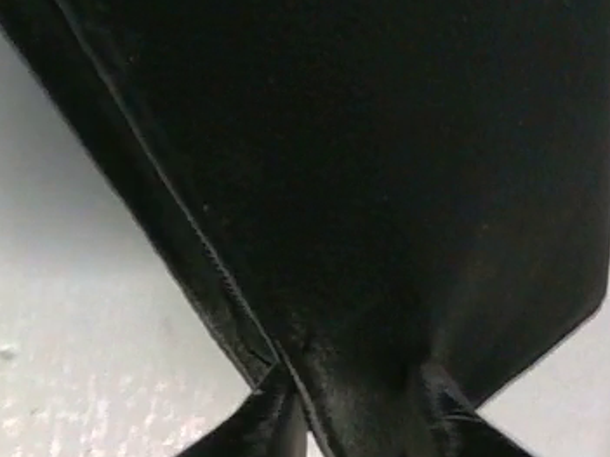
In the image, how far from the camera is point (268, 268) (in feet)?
0.408

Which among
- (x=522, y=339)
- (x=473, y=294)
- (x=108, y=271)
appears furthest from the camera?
(x=522, y=339)

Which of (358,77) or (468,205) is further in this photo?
(468,205)

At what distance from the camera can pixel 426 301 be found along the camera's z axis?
148 mm

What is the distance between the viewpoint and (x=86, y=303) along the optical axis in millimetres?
137

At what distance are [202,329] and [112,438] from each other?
0.097 feet

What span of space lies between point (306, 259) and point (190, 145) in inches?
1.15

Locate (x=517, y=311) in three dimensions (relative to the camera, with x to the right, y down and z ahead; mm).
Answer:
(50, 20, 172)

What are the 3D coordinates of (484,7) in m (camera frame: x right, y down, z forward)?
(0.032, -0.039, 0.134)

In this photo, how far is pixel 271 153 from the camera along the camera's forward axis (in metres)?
0.119

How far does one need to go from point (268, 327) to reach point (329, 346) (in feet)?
0.045

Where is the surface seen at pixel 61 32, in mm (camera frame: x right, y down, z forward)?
(-32, -26, 103)

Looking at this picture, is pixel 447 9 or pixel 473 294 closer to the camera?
pixel 447 9

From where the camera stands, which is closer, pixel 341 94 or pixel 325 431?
pixel 341 94

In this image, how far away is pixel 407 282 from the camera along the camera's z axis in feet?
0.471

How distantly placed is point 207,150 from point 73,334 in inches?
1.90

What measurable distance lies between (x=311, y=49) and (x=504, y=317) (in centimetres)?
8.3

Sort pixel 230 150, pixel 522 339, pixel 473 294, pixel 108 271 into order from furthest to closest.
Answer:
pixel 522 339 > pixel 473 294 > pixel 108 271 > pixel 230 150

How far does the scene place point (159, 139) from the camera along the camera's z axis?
0.359 feet

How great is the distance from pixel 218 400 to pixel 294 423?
0.183 ft

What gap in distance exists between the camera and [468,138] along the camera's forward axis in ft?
0.465

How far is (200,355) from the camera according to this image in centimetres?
15.8

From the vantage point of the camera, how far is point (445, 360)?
158mm
